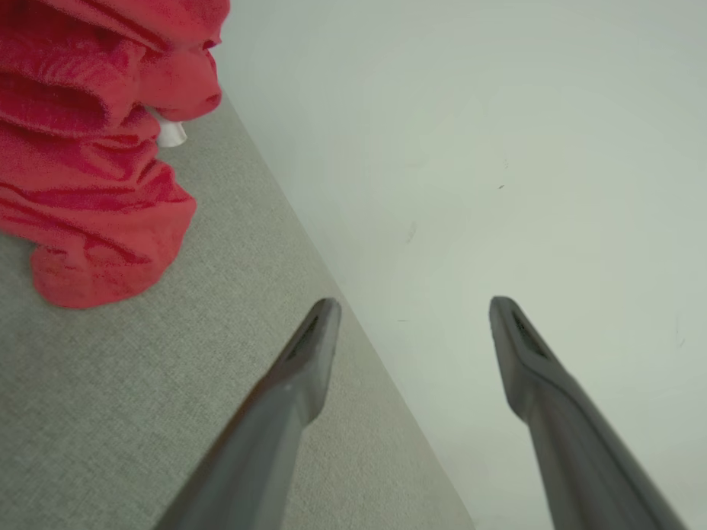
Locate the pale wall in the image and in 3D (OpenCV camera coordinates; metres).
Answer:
(603,178), at (0.377, -0.131, 0.522)

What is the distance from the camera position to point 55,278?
0.493 feet

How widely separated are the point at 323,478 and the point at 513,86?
504 millimetres

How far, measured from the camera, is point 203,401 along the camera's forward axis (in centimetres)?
20.3

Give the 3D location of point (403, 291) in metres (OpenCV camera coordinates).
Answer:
(0.089, 0.046, 0.666)

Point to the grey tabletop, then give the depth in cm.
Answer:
[107, 415], 16.1 cm

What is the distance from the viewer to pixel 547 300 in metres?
0.636

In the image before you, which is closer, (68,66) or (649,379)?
(68,66)

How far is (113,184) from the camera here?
0.532ft

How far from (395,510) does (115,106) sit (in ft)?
1.317

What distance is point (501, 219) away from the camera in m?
0.575

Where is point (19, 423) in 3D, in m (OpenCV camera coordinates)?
(-0.110, 0.052, 0.135)

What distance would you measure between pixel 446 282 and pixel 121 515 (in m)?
0.555

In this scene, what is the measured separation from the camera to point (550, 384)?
70 mm

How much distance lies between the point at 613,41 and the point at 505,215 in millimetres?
273

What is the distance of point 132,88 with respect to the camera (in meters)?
0.151

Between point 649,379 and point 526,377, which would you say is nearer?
point 526,377

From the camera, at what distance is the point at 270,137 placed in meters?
0.564

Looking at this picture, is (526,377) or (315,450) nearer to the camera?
(526,377)
